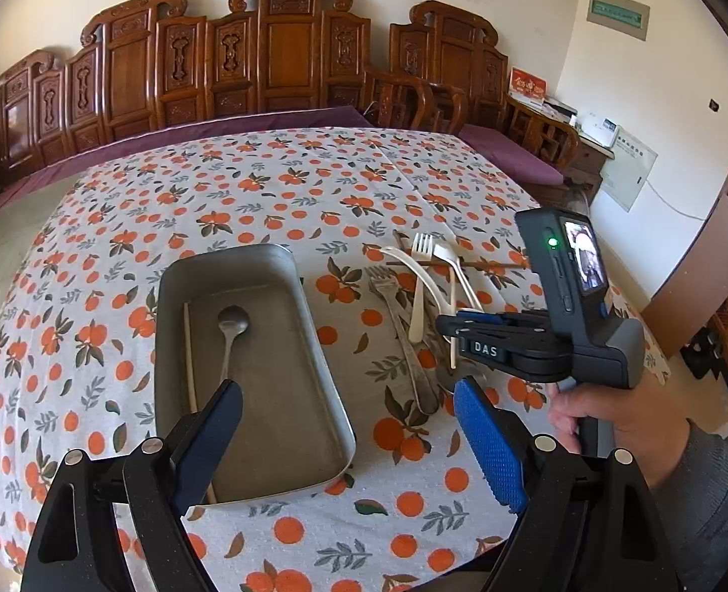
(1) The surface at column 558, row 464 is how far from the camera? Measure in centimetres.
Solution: ~6.2 centimetres
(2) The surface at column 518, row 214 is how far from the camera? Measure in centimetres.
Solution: ~16.9 centimetres
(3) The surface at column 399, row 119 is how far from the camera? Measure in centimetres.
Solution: ~91.6 centimetres
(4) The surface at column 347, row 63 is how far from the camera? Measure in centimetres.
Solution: ~105.5 centimetres
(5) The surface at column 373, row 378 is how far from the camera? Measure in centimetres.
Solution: ~25.6 centimetres
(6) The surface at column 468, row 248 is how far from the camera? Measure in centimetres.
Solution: ~40.2 centimetres
